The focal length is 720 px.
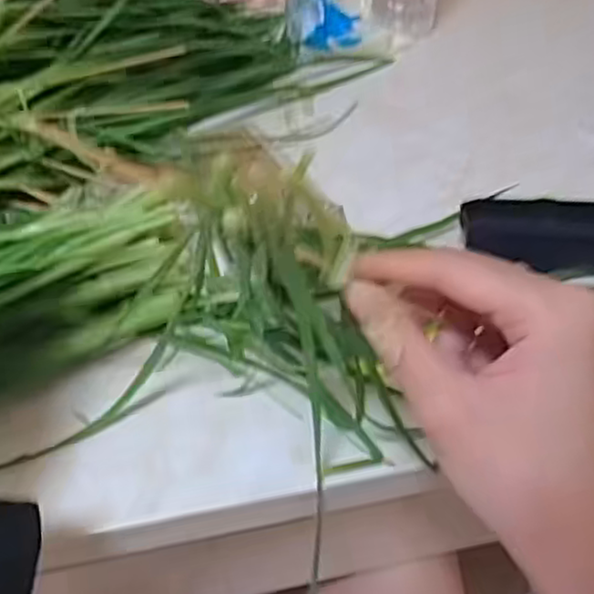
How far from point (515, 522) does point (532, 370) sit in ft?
0.158

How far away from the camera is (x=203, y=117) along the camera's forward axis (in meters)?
0.615

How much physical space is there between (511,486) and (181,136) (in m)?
0.441

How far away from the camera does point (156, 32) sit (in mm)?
616

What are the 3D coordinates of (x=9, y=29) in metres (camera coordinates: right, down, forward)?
(-0.197, -0.184, 0.473)

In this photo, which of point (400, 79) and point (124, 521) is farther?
point (400, 79)

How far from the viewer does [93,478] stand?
354 millimetres

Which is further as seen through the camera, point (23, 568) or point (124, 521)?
point (124, 521)

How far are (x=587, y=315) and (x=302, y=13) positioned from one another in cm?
56.6

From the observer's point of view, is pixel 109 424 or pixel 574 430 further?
pixel 109 424

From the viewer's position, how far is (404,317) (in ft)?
0.825

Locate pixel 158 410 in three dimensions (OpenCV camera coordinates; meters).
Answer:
(-0.074, 0.061, 0.383)

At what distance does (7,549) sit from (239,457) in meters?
0.129

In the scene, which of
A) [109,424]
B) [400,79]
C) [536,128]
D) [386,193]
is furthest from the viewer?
[400,79]

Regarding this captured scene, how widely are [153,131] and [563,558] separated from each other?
457mm

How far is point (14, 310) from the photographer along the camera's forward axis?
38.6cm

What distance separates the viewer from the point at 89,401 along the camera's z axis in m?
0.386

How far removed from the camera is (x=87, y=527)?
0.338 metres

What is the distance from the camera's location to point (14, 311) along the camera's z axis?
38.5 centimetres

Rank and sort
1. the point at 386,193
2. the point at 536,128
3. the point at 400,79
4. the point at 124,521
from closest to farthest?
the point at 124,521 < the point at 386,193 < the point at 536,128 < the point at 400,79

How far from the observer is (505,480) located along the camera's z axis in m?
0.232

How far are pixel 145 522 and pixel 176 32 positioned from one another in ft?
1.515

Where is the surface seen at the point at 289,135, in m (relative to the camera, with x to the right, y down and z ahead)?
(-0.007, -0.135, 0.594)
